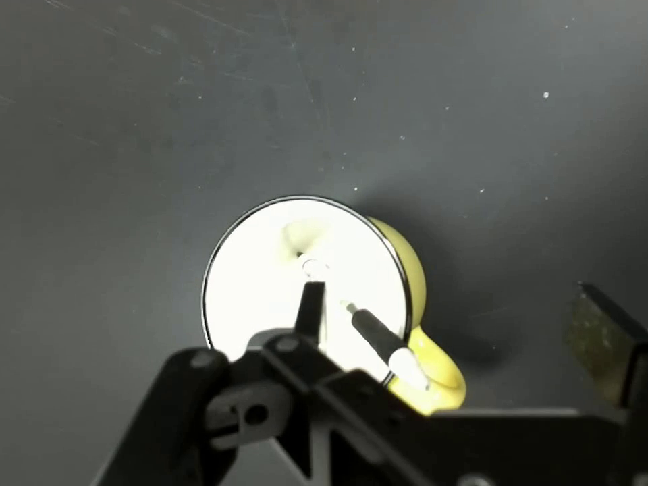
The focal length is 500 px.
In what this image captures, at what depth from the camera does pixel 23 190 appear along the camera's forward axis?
14.80 inches

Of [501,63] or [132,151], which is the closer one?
[501,63]

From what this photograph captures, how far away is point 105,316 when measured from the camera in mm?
355

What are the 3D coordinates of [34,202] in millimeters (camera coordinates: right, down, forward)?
(-207, -29, 373)

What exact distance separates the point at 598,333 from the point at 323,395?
0.089 m

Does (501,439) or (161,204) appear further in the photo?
(161,204)

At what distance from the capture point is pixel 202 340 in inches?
12.99

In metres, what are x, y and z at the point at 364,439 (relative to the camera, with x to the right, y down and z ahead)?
(0.007, 0.033, 0.082)

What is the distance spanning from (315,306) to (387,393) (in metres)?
0.050

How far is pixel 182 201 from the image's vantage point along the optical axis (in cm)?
33.2

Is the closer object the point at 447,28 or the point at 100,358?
the point at 447,28

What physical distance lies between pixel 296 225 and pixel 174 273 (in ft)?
0.383

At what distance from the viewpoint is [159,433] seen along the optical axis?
0.295 feet

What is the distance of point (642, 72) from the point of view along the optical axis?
0.791 feet

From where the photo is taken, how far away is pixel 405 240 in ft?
0.907

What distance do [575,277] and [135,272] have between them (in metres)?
0.276

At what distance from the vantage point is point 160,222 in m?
0.338

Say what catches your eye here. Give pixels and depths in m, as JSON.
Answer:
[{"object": "pen", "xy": [378, 335], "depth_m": 0.195}]
